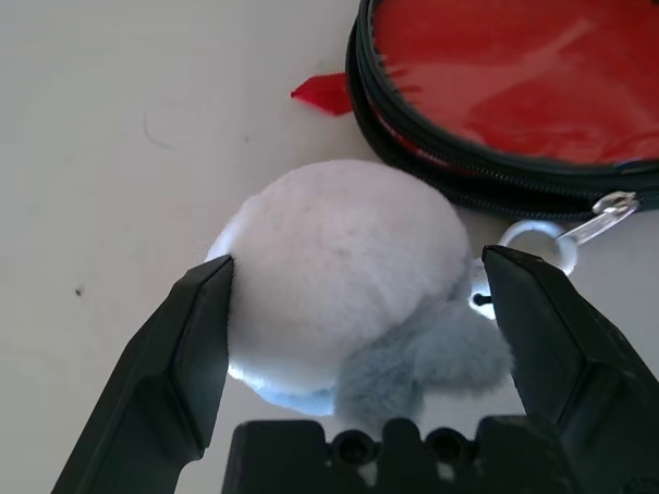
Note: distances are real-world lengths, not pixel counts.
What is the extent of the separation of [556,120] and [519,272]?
0.12 m

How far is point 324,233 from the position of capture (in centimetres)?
11.8

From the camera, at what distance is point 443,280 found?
4.63 inches

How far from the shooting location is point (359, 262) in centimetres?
11.4

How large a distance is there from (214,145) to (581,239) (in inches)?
7.09

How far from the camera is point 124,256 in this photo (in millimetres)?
207

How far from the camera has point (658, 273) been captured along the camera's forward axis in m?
0.17

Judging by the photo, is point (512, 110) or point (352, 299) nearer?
point (352, 299)

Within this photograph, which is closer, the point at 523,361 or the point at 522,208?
the point at 523,361

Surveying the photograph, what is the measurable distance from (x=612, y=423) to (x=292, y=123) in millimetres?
195

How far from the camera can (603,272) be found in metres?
0.17

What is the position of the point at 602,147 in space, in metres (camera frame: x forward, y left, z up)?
(0.174, -0.111, 0.041)

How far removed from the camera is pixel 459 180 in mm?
187

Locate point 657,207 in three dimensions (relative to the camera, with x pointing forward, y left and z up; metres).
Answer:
(0.170, -0.130, 0.016)

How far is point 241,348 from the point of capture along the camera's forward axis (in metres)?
0.11

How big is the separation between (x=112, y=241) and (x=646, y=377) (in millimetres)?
214

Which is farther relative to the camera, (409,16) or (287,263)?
(409,16)
